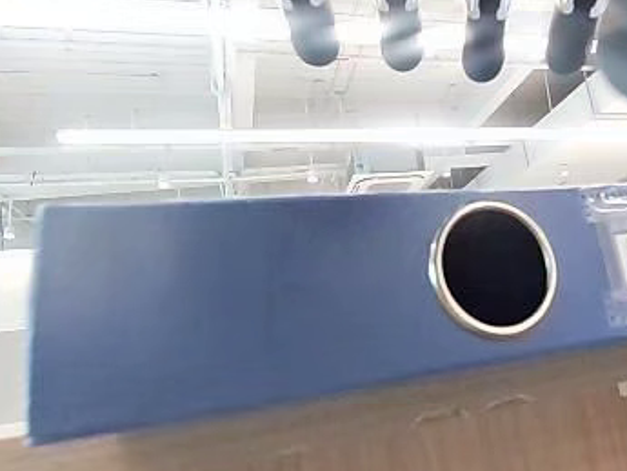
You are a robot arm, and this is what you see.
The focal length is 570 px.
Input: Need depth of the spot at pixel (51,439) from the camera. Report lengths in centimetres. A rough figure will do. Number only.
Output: 7
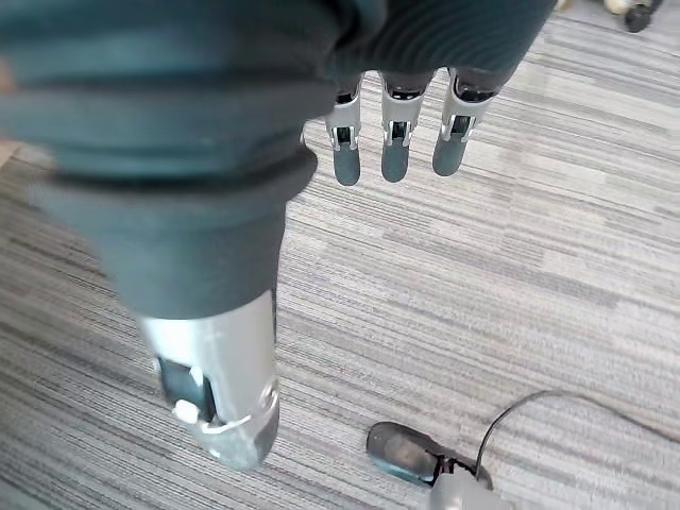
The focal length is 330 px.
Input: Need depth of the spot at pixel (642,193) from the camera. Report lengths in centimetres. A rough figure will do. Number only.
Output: 62
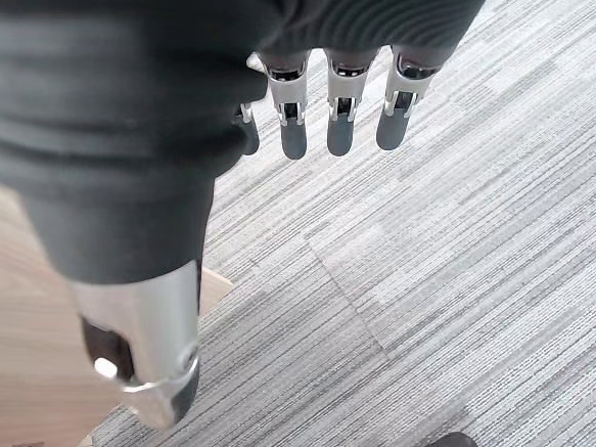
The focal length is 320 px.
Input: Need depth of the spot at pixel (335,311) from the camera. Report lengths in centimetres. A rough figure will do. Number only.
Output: 60
